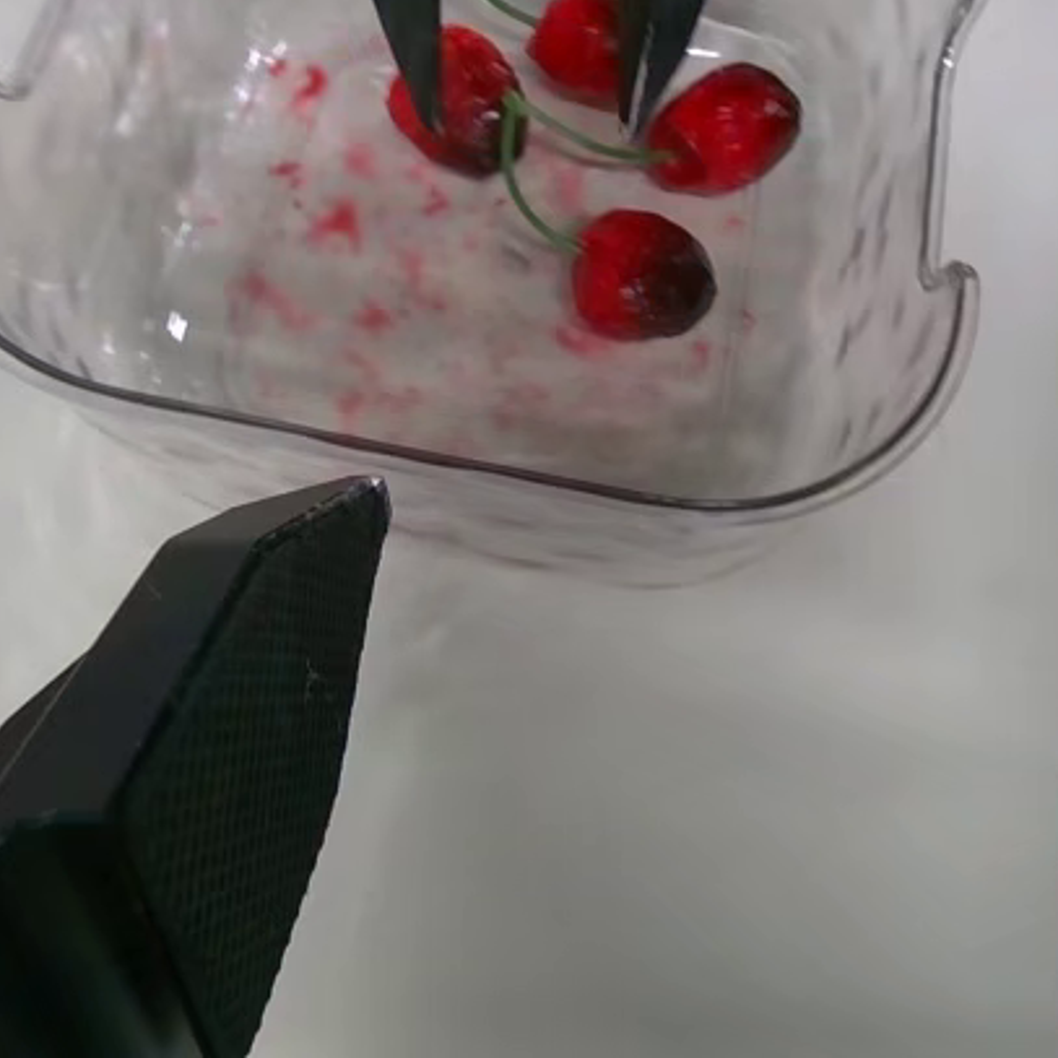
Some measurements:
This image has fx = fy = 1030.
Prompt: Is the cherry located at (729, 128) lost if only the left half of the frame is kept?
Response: Yes

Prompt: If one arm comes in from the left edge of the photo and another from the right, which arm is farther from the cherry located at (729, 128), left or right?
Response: Left

